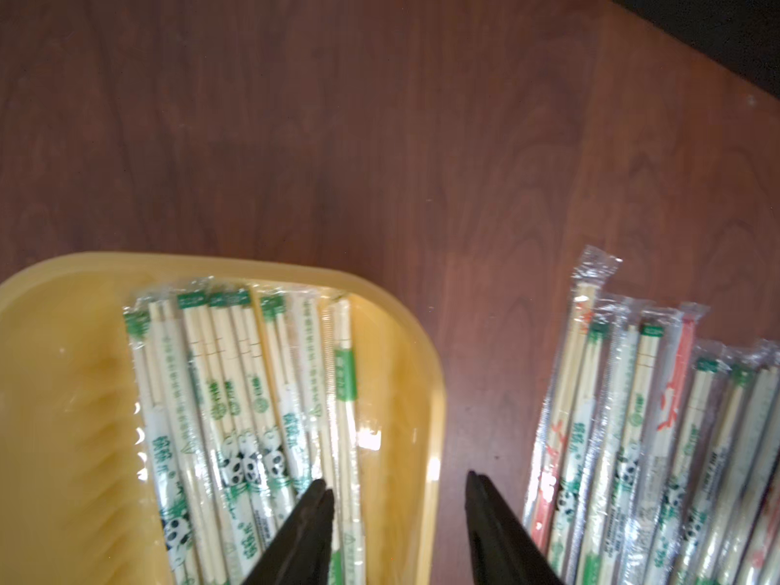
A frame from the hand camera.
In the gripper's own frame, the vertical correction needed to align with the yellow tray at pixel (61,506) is 5.8 cm down.
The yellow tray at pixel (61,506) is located 16.9 cm from the end effector's fingertips.
